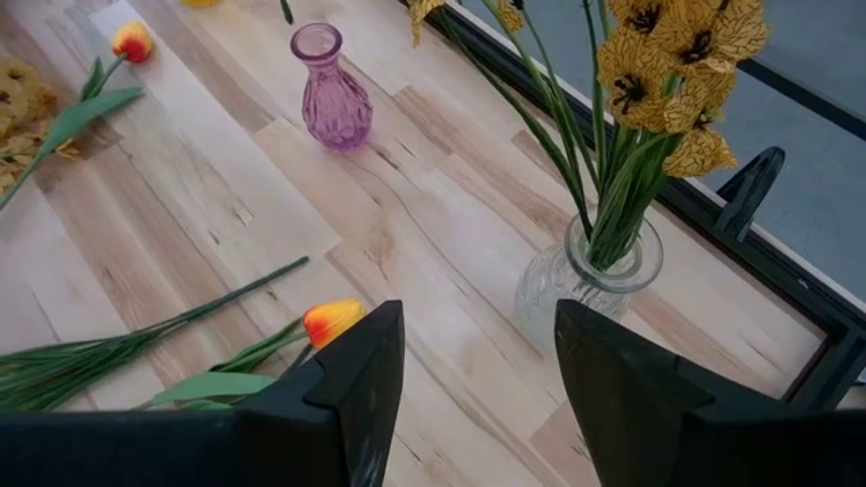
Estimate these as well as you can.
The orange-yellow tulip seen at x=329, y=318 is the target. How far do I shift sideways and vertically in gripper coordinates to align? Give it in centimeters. left by 9.0 cm; down by 10.7 cm
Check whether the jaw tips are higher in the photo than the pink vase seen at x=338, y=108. no
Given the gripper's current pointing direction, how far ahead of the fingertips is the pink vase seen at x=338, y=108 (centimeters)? around 28.5 cm
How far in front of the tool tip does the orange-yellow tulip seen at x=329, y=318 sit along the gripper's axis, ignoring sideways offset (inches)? around 7.2 in
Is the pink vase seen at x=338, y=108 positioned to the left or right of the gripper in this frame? left
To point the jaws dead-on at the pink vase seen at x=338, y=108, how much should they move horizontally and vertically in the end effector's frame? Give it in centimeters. left by 9.4 cm; up by 3.3 cm
